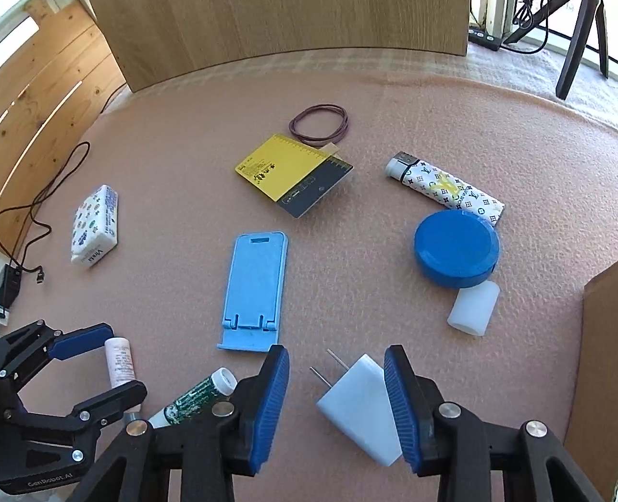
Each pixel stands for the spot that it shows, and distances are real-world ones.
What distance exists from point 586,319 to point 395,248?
13.1 centimetres

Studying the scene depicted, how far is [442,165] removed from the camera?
0.189 meters

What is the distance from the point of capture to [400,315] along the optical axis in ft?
0.502

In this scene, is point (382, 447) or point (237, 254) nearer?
point (382, 447)

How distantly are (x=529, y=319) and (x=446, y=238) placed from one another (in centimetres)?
7.0

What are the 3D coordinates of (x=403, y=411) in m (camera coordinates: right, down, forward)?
(0.027, 0.046, 0.073)

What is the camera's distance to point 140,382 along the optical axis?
0.505 feet

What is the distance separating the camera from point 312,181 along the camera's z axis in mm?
187

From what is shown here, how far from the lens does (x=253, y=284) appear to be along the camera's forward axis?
0.179 metres

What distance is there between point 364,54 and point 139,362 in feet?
1.234

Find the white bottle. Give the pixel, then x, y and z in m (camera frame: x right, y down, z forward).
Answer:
[118,362], at (-0.139, 0.075, 0.170)

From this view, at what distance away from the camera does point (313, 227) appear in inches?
7.55

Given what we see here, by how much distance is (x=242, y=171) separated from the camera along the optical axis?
224 millimetres

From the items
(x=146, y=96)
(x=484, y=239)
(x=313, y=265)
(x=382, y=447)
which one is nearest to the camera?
(x=382, y=447)

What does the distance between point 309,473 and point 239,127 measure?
0.931ft

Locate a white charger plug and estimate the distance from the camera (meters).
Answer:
(363,410), 0.117 meters

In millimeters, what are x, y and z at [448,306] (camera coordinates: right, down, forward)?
(76, 30, 148)

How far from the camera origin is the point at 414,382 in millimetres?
80

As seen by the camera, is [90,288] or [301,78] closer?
[90,288]
